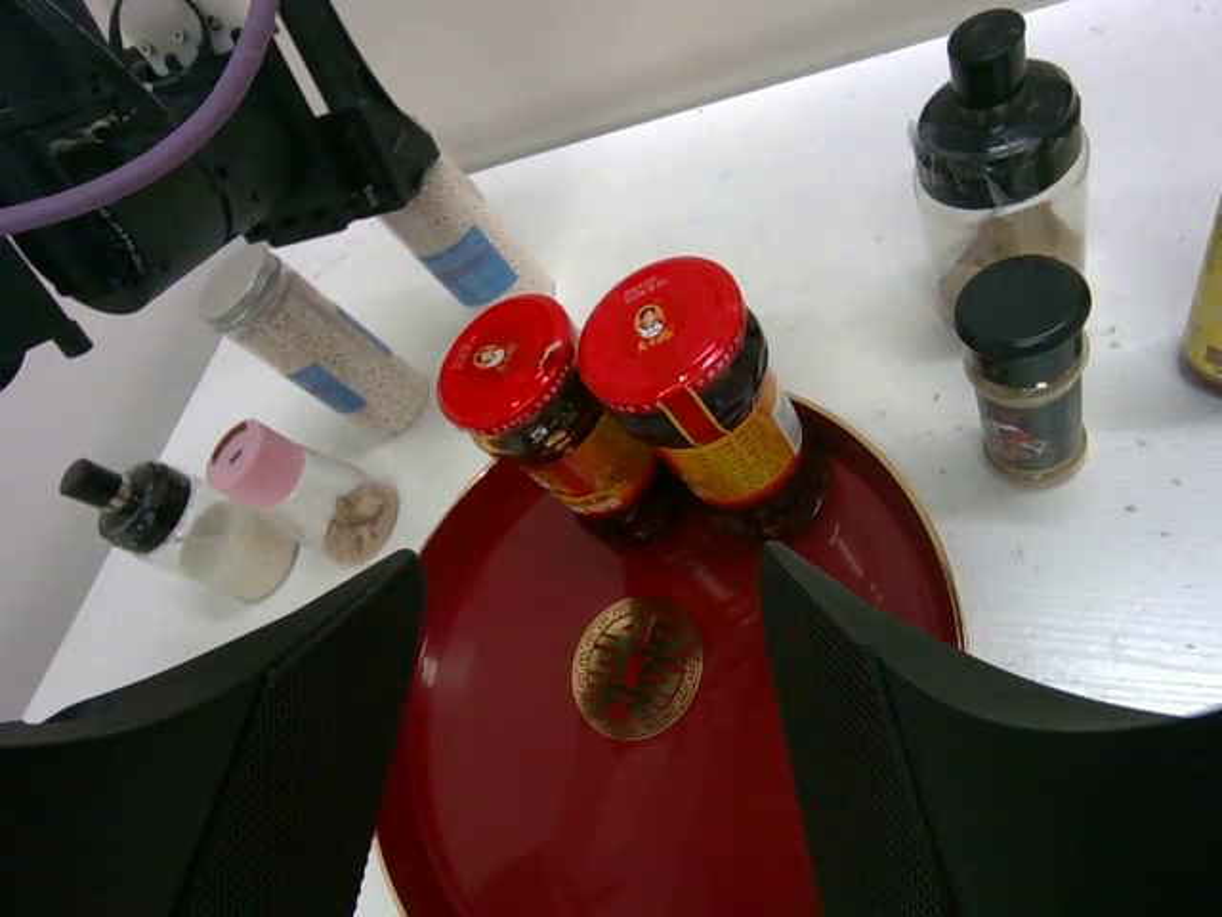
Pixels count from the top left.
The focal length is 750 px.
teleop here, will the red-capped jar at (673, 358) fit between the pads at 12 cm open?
yes
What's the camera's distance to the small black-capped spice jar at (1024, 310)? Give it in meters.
approx. 0.243 m
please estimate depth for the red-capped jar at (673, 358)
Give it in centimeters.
approx. 26.1 cm
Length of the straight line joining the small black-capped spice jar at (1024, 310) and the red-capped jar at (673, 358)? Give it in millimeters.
approx. 116 mm
